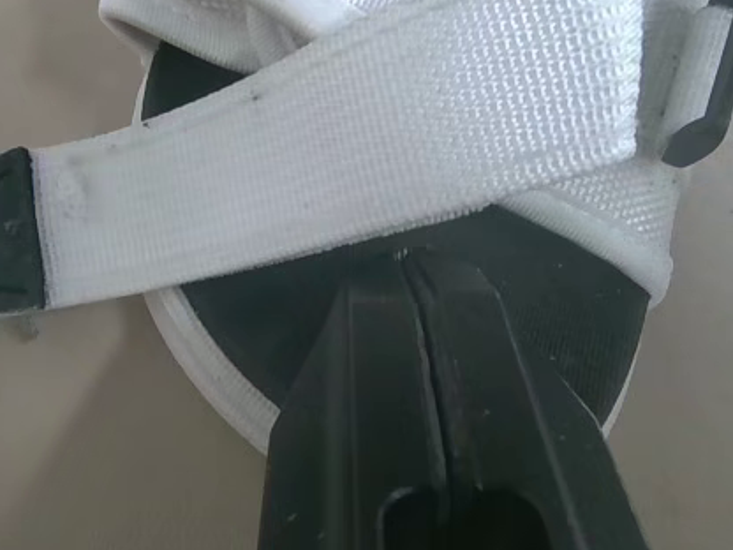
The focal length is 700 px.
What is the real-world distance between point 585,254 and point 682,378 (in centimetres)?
3.0

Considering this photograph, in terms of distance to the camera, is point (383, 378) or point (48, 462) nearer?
point (383, 378)

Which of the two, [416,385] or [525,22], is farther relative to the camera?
[525,22]

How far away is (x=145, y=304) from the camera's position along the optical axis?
112 millimetres

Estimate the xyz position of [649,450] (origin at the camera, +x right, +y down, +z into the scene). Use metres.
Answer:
(0.045, 0.028, 0.112)

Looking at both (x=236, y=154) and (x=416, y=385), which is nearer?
(x=416, y=385)

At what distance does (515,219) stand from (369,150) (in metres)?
0.030

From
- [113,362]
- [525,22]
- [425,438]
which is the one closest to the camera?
[425,438]

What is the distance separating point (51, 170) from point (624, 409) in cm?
9.8

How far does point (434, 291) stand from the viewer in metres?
0.076

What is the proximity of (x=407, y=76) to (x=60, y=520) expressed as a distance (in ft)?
0.245

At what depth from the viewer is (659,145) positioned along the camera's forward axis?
0.113m

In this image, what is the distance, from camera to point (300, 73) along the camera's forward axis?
92mm

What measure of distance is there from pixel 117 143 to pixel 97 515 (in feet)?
0.174

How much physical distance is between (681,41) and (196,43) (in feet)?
0.270

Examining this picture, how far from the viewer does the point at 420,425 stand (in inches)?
2.34

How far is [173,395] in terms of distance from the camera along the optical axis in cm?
10.5

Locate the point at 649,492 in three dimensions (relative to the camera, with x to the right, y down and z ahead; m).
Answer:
(0.043, 0.033, 0.108)

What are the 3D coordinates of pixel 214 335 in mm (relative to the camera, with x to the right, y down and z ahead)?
(-22, 9, 101)

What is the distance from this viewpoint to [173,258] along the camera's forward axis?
10.1 cm

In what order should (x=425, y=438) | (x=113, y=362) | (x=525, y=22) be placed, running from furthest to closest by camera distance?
(x=113, y=362)
(x=525, y=22)
(x=425, y=438)

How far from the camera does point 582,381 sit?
105mm

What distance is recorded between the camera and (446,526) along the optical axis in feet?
0.190
